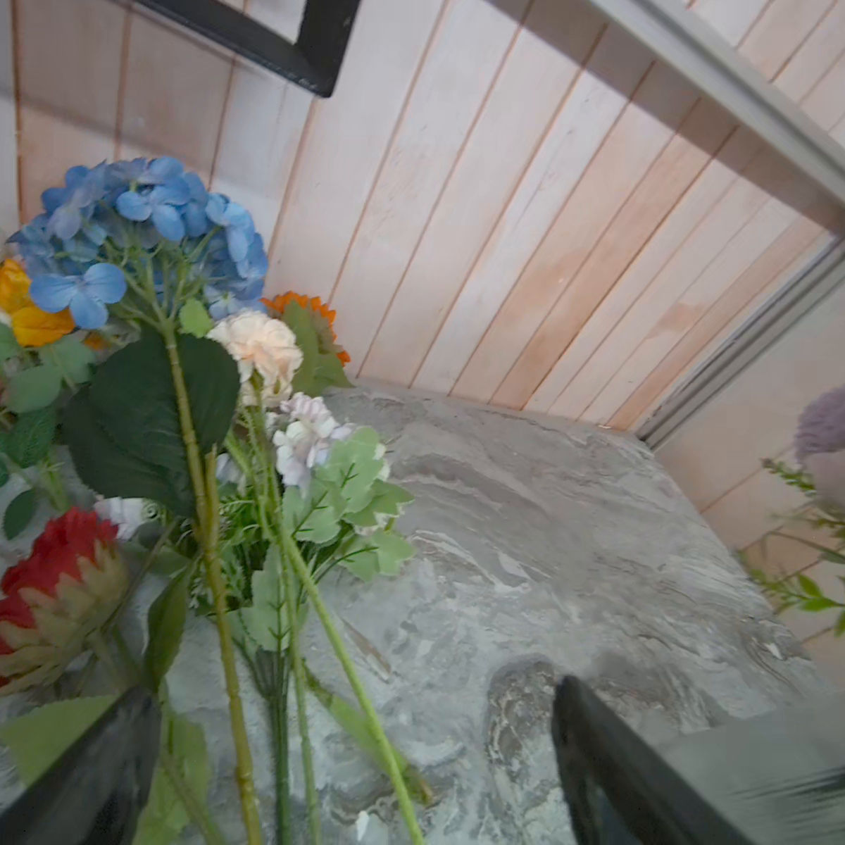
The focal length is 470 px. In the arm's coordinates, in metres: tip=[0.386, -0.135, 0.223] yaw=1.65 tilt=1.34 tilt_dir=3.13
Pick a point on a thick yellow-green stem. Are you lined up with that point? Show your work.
Thick yellow-green stem: pixel (204, 473)
Going straight down, the gripper lands: below the picture
Offset right in the picture ≈ -0.042 m
Offset up in the picture ≈ 0.182 m
Picture right, in the arm's axes = (cos(yaw), sin(yaw)) = (cos(1.65), sin(1.65)) = (-0.079, 0.997)
Picture up, in the arm's axes = (-sin(yaw), cos(yaw)) = (-0.997, -0.079)
Move = offset right × picture right + offset up × picture up = -0.042 × (-0.079, 0.997) + 0.182 × (-0.997, -0.079) = (-0.178, -0.056) m
New position = tip + move = (0.386, -0.135) + (-0.178, -0.056) = (0.208, -0.191) m
Length of the move = √((-0.178)² + (-0.056)²) = 0.187 m
Lined up (within 0.02 m)? 0.187 ≥ 0.02, so no
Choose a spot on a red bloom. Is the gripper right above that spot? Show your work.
Red bloom: pixel (16, 641)
Going straight down, the gripper lands: below the picture
Offset right in the picture ≈ -0.097 m
Offset up in the picture ≈ 0.066 m
Picture right, in the arm's axes = (cos(yaw), sin(yaw)) = (cos(1.65), sin(1.65)) = (-0.079, 0.997)
Picture up, in the arm's axes = (-sin(yaw), cos(yaw)) = (-0.997, -0.079)
Move = offset right × picture right + offset up × picture up = -0.097 × (-0.079, 0.997) + 0.066 × (-0.997, -0.079) = (-0.058, -0.102) m
New position = tip + move = (0.386, -0.135) + (-0.058, -0.102) = (0.328, -0.237) m
Length of the move = √((-0.058)² + (-0.102)²) = 0.117 m
Lined up (within 0.02 m)? 0.117 ≥ 0.02, so no
